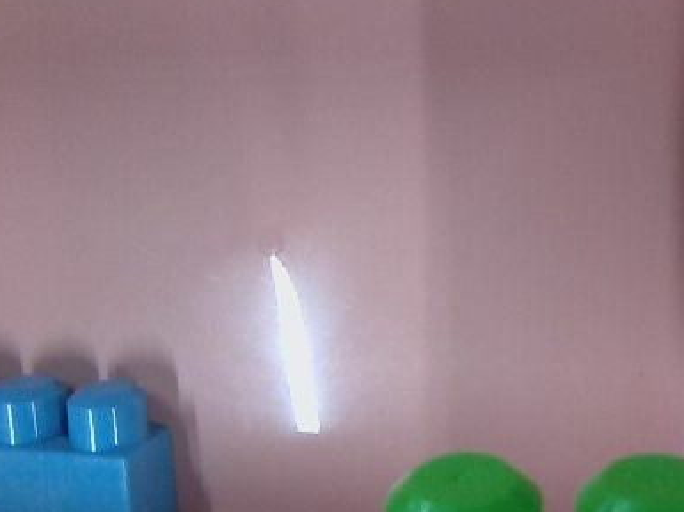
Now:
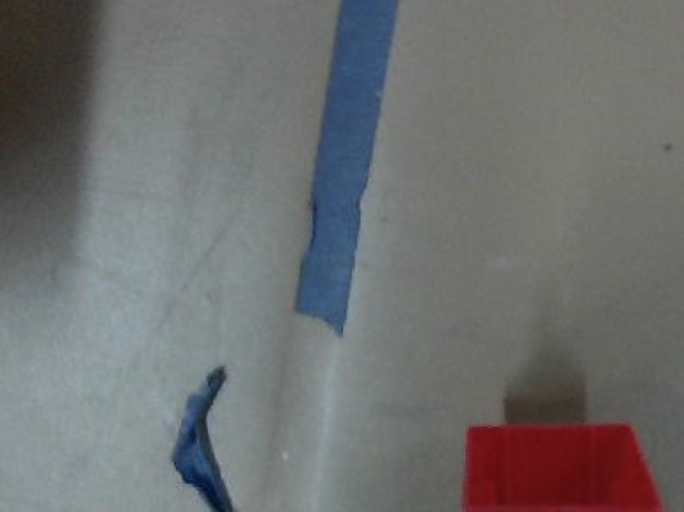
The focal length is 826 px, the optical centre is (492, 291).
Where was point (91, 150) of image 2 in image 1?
out of view
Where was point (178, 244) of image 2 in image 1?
out of view
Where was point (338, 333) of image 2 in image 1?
out of view
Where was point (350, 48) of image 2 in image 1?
out of view
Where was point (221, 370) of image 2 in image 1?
out of view
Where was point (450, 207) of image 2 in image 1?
out of view
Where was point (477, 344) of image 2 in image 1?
out of view
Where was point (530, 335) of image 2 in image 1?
out of view
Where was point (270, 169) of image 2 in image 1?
out of view
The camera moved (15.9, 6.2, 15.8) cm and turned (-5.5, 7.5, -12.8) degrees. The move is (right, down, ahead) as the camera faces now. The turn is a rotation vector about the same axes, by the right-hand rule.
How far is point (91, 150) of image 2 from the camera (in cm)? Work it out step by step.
Match in image 1: out of view, so can't triangulate
Estimated depth ≈ 15.5 cm
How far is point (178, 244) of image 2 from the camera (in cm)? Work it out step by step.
Match in image 1: out of view, so can't triangulate
Estimated depth ≈ 15.9 cm
